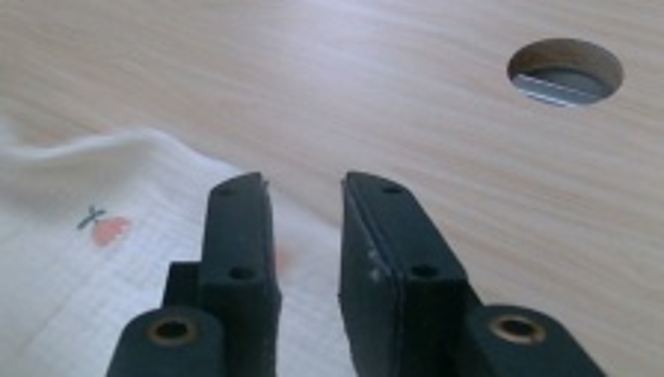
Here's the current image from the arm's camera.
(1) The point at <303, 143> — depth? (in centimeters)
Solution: approximately 30.0 centimeters
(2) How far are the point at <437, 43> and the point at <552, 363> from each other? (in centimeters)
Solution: approximately 28.9 centimeters
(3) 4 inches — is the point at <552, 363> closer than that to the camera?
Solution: yep
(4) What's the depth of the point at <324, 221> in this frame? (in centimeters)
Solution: approximately 26.9 centimeters
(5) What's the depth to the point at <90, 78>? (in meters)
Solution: approximately 0.354 meters
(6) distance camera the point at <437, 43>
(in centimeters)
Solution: approximately 33.9 centimeters
